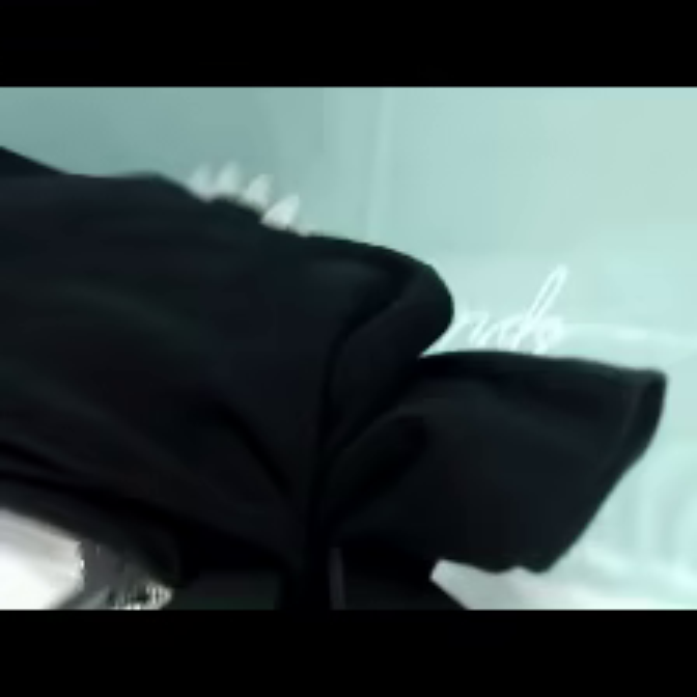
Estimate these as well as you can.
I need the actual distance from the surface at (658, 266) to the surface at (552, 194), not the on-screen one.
about 59 mm
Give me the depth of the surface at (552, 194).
about 347 mm
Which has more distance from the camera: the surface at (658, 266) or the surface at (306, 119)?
the surface at (306, 119)
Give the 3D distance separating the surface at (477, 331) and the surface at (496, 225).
about 54 mm
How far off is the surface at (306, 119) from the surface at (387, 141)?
about 47 mm
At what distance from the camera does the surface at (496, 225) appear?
about 359 mm
